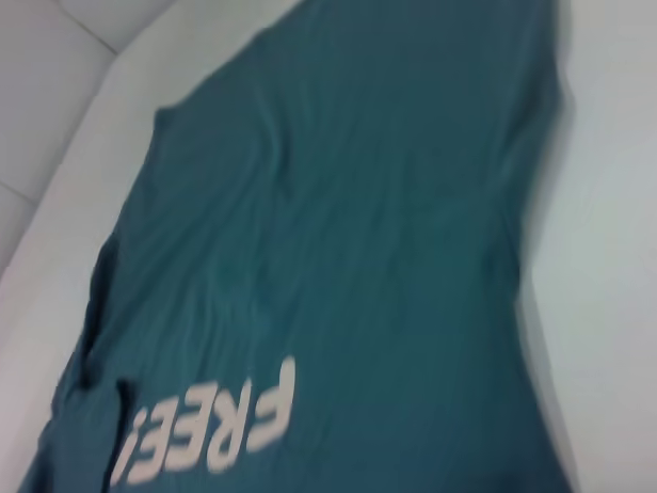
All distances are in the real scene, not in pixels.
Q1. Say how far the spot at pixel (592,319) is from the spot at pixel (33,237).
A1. 37.0 inches.

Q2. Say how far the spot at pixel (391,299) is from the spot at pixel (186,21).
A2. 33.7 inches.

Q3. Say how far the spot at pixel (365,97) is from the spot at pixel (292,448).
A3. 10.6 inches.

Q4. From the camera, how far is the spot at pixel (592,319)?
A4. 10.5 inches.

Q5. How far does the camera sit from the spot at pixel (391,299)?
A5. 13.5 inches.

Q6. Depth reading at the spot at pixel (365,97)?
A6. 19.2 inches.

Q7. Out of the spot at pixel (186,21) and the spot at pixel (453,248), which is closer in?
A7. The spot at pixel (453,248).

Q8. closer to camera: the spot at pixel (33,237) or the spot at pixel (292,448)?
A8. The spot at pixel (292,448).

